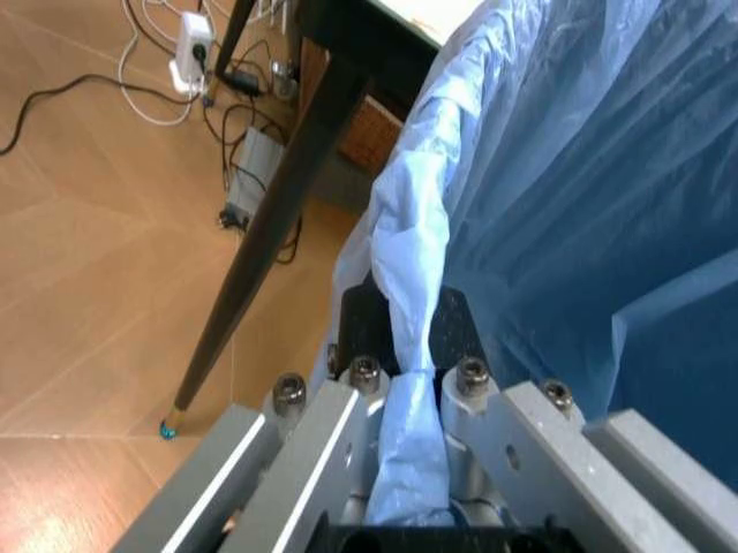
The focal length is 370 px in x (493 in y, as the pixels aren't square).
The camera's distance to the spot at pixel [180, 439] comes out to 30.1 inches.
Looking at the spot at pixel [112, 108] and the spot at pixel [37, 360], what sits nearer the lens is the spot at pixel [37, 360].
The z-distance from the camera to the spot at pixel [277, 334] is 38.4 inches.
